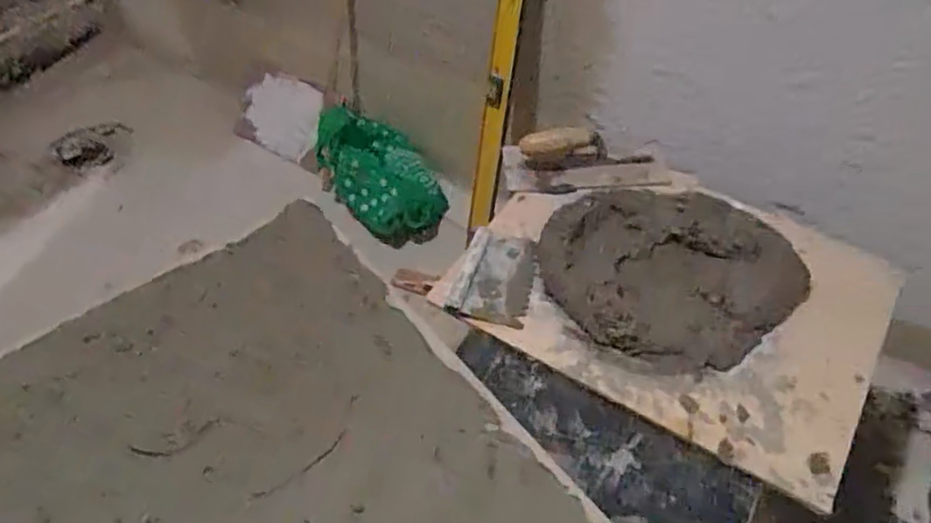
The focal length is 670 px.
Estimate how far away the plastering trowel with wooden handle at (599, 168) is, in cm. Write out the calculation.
Endpoints: (506, 189), (696, 180)
Actual size ≈ 32.3 cm
Apparent size = sqrt((696 - 506)^2 + (189 - 180)^2) = 190 px
Depth = focal length * actual size / apparent size = 670 * 32.3 / 190 = 113.9 cm
